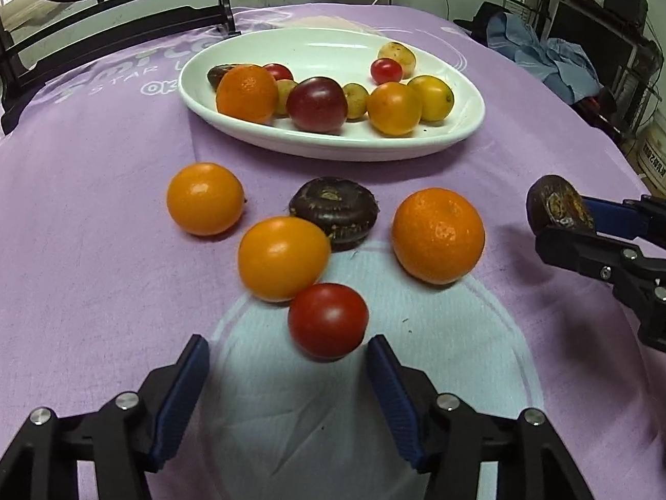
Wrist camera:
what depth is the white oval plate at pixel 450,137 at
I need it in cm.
I'd say 15.7 centimetres.
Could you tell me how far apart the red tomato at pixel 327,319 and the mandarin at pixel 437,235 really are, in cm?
I'd say 5.7 centimetres.
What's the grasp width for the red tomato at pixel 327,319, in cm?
Approximately 3.0 centimetres.
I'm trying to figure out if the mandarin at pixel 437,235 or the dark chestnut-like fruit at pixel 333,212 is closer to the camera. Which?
The mandarin is closer.
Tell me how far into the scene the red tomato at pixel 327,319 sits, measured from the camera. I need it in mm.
108 millimetres or so.
